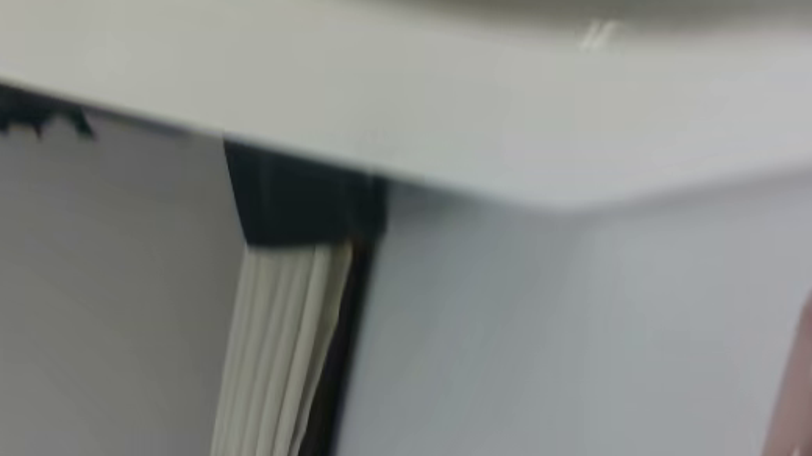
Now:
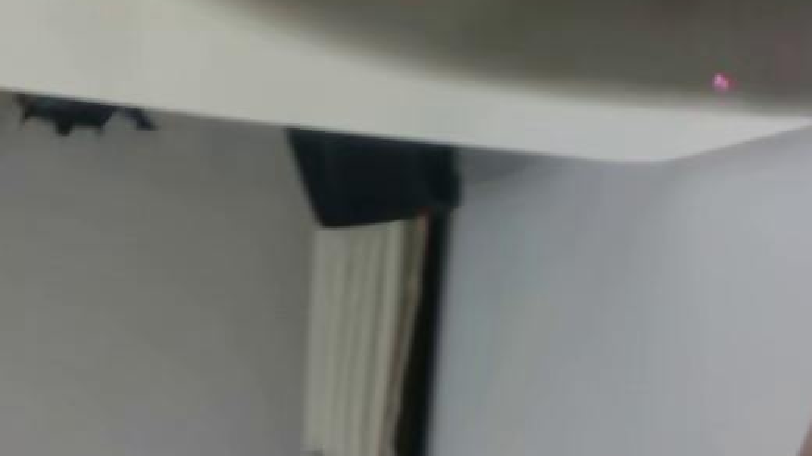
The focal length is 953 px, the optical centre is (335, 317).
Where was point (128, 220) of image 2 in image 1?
[57, 223]
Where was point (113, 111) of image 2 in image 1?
[52, 111]
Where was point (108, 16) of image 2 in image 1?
[63, 3]
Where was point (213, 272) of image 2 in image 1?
[137, 282]
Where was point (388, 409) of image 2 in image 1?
[295, 430]
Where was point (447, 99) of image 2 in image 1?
[373, 123]
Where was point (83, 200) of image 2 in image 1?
[14, 198]
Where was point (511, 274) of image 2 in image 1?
[424, 307]
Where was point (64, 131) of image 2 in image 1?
[2, 129]
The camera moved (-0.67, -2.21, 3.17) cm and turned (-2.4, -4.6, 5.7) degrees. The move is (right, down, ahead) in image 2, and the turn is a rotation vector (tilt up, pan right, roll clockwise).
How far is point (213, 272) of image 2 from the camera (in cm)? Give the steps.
In image 1: (137, 282)
Lens distortion: small
Corrected for the turn = (137, 282) rotated by (2.4, 4.6, -5.7) degrees = (211, 259)
Shift in y = 259 - 272 = -13 px
Pixels from centre = 259 - 317 = -58 px
Depth = (focal length * move down - pixels from centre * move ahead) / shift = (953 * (-2.21) - (-58) * 3.17) / (-13) = (-2106.13 - (-183.86)) / (-13) = -1922.27 / (-13) = 147.9 cm
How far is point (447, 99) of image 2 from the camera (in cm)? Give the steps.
In image 1: (373, 123)
Lens distortion: small
Corrected for the turn = (373, 123) rotated by (2.4, 4.6, -5.7) degrees = (429, 73)
Shift in y = 73 - 99 = -26 px
Pixels from centre = 73 - 317 = -244 px
Depth = (focal length * move down - pixels from centre * move ahead) / shift = (953 * (-2.21) - (-244) * 3.17) / (-26) = (-2106.13 - (-773.48)) / (-26) = -1332.65 / (-26) = 51.3 cm
